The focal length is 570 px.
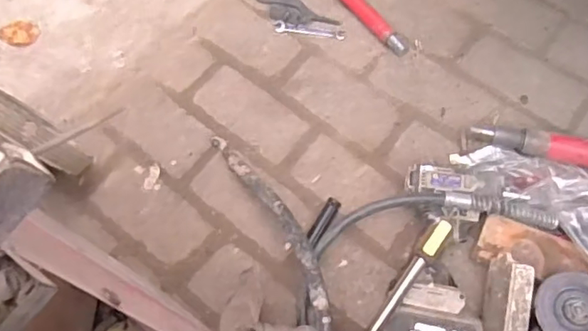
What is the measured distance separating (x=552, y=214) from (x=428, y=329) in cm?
22.6

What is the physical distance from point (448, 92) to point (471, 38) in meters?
0.108

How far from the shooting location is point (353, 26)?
90.3 centimetres

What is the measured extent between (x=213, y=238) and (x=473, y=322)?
36.0cm

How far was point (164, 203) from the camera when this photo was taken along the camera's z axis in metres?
0.838

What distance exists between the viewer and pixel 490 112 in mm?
825

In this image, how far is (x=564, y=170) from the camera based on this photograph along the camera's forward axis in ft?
2.555

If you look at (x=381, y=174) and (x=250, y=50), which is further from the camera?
(x=250, y=50)

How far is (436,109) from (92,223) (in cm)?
52.4

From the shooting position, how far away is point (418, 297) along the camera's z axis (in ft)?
2.235

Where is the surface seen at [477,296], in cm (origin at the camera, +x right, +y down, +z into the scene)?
(23.7, 16.7, 73.3)

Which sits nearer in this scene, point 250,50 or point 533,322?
point 533,322

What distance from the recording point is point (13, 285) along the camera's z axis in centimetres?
39.7

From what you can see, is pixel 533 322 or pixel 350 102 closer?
pixel 533 322

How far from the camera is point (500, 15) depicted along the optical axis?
2.901 feet

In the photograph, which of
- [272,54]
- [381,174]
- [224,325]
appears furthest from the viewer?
[272,54]

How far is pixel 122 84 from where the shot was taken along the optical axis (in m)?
0.914

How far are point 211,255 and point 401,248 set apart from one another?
25.7 cm

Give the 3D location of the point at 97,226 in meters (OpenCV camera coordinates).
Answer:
(-0.270, 0.081, 0.835)

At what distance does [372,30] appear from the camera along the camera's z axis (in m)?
0.887

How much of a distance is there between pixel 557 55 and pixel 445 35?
176 mm

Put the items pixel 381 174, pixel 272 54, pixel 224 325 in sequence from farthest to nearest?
pixel 272 54
pixel 381 174
pixel 224 325

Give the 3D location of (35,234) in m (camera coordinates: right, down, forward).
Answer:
(-0.183, 0.047, 0.432)
